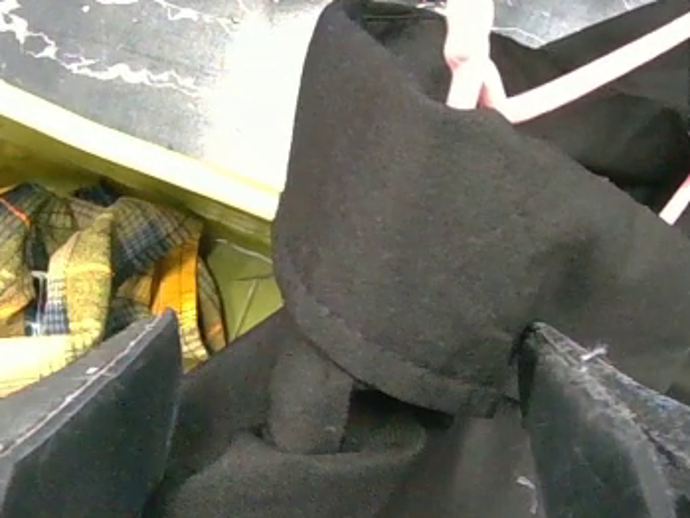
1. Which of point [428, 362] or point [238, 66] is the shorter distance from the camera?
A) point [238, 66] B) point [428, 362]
B
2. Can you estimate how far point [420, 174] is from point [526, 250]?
1 inch
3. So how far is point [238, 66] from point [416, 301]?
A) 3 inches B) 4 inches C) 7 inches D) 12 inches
D
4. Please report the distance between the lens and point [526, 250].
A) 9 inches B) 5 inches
B
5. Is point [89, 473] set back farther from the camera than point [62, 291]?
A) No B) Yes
A
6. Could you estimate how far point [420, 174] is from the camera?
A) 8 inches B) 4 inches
B
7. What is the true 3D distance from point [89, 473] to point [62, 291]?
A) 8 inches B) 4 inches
A
